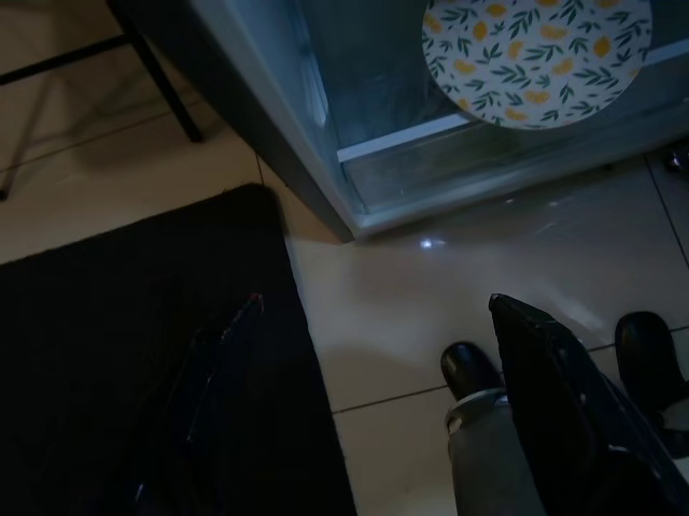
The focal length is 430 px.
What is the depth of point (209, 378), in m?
0.074
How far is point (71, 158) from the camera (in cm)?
62.0
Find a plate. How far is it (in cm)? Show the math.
Position in the image: (522, 63)
Opposite edges: (427, 64), (642, 64)
Apparent size = 642 - 427 = 215 px
True size ≈ 12.7 cm
Depth = focal length · true size / apparent size = 430 · 12.7 / 215 = 25.4 cm
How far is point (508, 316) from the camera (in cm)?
9.9
